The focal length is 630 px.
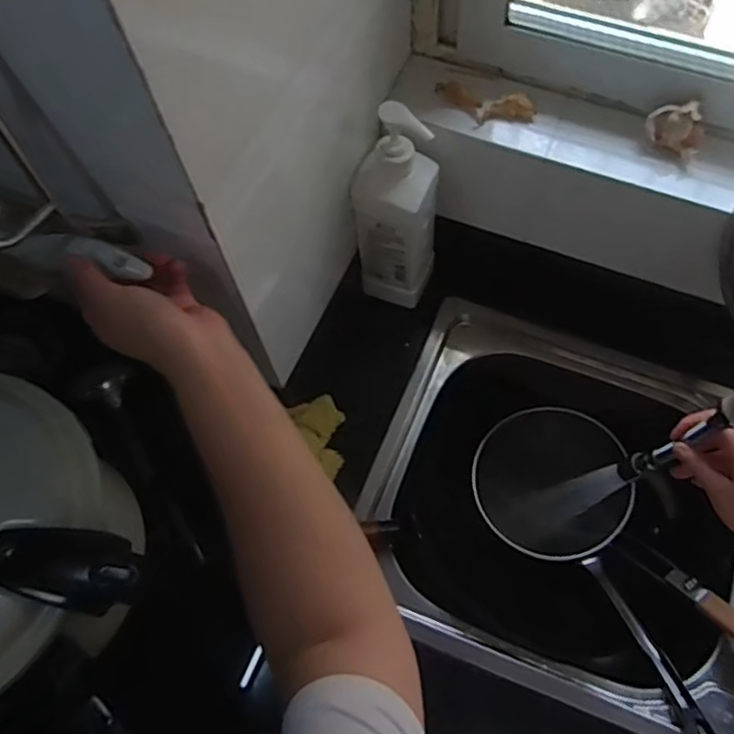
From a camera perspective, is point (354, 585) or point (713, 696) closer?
point (354, 585)

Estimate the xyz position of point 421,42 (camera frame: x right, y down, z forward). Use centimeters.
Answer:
(6.2, -36.3, 69.3)

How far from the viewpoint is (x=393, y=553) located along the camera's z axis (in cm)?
71.6

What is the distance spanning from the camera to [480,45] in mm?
668

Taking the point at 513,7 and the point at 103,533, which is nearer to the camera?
the point at 103,533

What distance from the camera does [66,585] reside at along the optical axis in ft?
1.548

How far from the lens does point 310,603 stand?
416 mm

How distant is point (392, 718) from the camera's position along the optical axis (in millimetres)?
339

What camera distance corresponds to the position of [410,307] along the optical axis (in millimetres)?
824

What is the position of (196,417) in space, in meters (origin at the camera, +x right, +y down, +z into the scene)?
(-0.109, 0.032, 0.418)

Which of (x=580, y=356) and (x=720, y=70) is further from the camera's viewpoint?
(x=580, y=356)

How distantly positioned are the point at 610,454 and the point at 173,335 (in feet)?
2.161

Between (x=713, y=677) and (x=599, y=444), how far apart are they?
312 millimetres

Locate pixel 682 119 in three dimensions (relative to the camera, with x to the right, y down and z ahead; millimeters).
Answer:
(318, -250, 603)

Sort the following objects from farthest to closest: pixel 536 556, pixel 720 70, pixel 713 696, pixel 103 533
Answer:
1. pixel 536 556
2. pixel 713 696
3. pixel 720 70
4. pixel 103 533

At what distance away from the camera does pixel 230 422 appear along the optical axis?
0.420m

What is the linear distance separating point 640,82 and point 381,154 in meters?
0.278

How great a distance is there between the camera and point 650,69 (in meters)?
0.605

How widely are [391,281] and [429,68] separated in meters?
0.245

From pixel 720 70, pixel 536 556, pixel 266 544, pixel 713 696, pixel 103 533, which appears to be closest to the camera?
pixel 266 544

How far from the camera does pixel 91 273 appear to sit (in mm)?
429

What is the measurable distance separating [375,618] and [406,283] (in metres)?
0.444

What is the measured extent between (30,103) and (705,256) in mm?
620
